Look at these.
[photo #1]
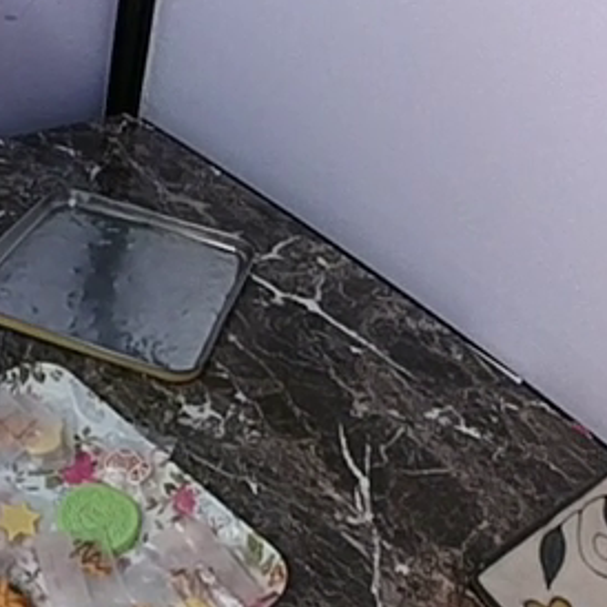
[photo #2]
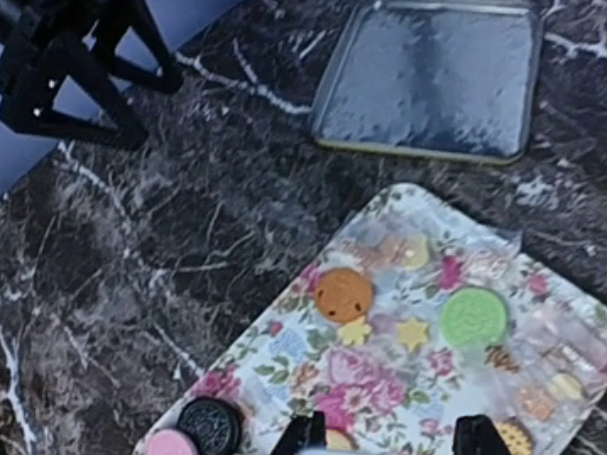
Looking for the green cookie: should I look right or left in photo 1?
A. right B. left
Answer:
B
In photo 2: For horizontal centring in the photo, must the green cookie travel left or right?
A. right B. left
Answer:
B
